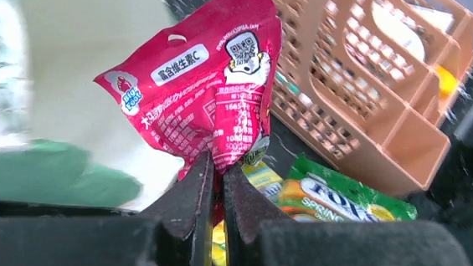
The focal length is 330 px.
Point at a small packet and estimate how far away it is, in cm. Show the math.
Pixel: (192, 89)
Edge pixels: (144, 138), (280, 50)
Apparent size = sqrt((280 - 144)^2 + (138 - 50)^2) = 162 px
True size ≈ 7.1 cm
Depth = focal length * true size / apparent size = 330 * 7.1 / 162 = 14.5 cm
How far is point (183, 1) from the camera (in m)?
0.507
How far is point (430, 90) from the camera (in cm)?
43.7
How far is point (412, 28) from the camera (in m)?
0.492
